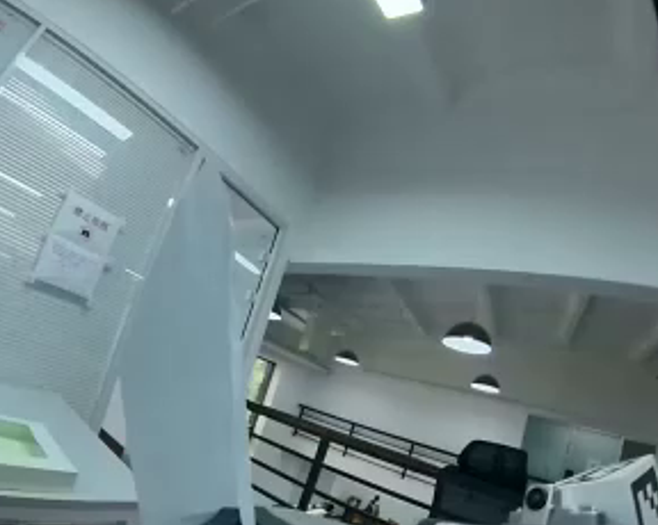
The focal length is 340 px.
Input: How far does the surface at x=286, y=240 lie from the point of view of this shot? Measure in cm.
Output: 282.4 centimetres
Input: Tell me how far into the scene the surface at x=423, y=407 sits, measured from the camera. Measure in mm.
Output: 5781 millimetres
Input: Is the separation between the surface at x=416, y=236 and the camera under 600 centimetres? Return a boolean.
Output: True
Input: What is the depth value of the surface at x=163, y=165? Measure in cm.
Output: 188.0 centimetres
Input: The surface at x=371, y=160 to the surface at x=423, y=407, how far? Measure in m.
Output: 4.556 metres
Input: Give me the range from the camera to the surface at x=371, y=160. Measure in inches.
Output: 118.0 inches
